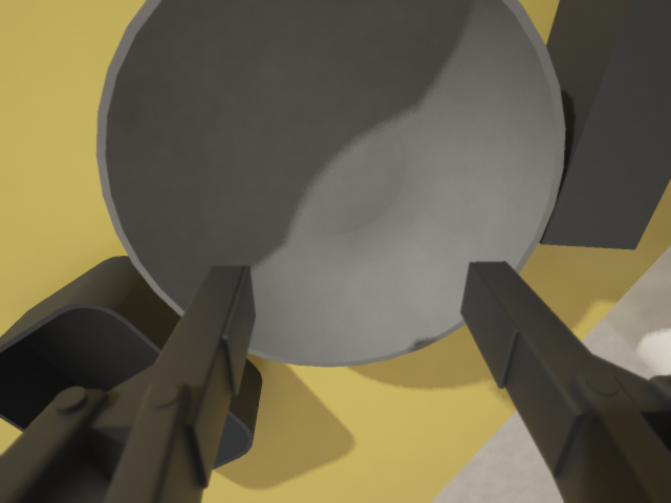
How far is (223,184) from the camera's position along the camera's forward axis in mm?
183

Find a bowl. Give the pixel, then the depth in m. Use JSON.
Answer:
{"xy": [331, 160], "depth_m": 0.183}

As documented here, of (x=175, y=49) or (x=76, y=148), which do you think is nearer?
(x=175, y=49)

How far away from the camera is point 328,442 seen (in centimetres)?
28.5

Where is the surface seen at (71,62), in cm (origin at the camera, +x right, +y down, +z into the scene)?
(-10.7, -7.7, 16.4)

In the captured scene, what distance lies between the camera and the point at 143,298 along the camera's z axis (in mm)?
191

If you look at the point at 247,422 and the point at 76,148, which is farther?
the point at 247,422

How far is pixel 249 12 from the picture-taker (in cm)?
13.9

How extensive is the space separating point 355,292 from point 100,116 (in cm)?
13.1

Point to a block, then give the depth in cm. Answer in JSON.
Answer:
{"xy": [611, 119], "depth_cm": 14.0}

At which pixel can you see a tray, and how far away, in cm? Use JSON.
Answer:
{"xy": [103, 349], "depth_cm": 23.2}

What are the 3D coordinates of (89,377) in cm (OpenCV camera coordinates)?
(-14.8, 7.6, 24.3)

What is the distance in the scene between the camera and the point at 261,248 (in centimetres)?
19.8

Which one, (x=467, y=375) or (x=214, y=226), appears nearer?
(x=214, y=226)

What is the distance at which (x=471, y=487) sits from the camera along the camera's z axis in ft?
5.667

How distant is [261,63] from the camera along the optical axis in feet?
0.520

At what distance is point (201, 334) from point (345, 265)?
0.416 feet

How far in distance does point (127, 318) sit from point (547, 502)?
87.48 inches

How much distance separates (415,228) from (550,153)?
2.71 inches

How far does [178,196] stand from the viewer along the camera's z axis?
17.2 cm
